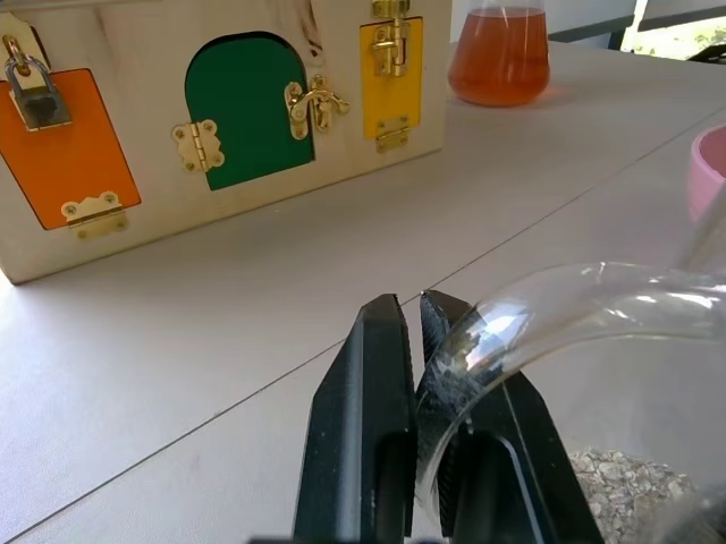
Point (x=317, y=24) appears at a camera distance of 23.7 centimeters.
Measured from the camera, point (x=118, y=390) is 17.5 centimeters away.
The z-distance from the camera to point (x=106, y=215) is 22.8 centimeters.
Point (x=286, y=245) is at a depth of 24.5 centimeters.
